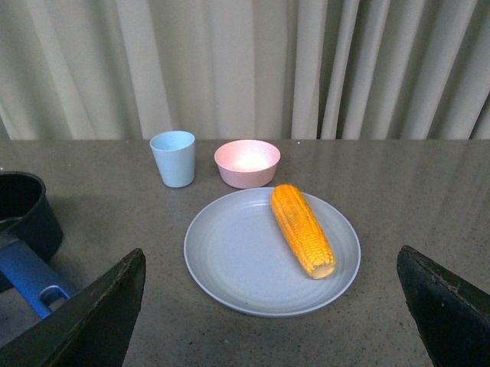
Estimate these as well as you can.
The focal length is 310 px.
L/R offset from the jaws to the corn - Right by 2.5 inches
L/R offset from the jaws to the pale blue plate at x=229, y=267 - Left by 1.1 inches
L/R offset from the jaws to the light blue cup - Left by 5.1 inches
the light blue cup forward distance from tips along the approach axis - 15.2 inches
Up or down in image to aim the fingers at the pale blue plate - Down
